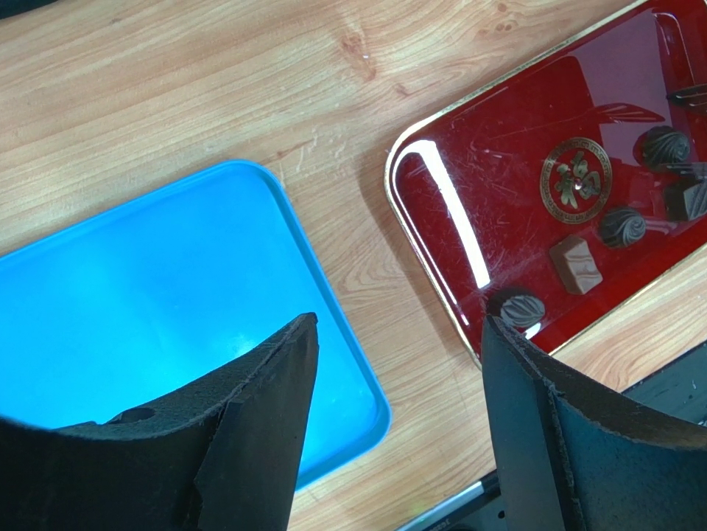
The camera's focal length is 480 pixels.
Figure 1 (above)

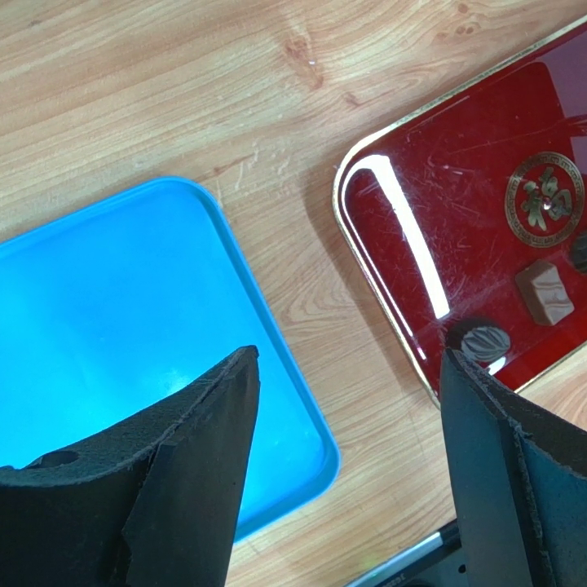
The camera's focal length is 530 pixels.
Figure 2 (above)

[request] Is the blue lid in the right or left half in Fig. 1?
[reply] Left.
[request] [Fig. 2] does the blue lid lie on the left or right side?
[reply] Left.
